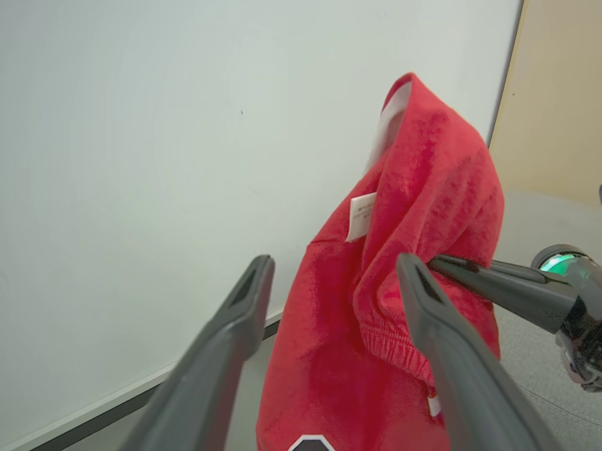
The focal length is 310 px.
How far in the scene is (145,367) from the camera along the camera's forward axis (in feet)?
2.14

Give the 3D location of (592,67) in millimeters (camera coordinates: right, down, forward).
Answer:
(935, -514, 879)

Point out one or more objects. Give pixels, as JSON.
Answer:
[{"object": "cloth", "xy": [404, 245]}]

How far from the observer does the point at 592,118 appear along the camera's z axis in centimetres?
89.5

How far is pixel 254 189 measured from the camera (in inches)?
27.84

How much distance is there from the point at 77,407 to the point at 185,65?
66.1cm

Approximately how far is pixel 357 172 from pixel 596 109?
0.82 m

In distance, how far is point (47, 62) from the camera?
43.6cm

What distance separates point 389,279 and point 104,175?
0.53 metres

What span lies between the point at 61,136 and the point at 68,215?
0.12 meters

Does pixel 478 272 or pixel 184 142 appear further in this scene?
pixel 184 142

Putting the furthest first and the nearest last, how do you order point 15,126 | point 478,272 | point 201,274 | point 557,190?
1. point 557,190
2. point 201,274
3. point 15,126
4. point 478,272

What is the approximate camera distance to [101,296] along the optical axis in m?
0.56

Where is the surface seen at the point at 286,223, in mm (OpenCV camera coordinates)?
(-34, -4, 800)

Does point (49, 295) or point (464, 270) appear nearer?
point (464, 270)

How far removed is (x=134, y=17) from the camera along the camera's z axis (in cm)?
48.3

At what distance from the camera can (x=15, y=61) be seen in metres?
0.41

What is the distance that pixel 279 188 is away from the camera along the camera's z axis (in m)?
0.76
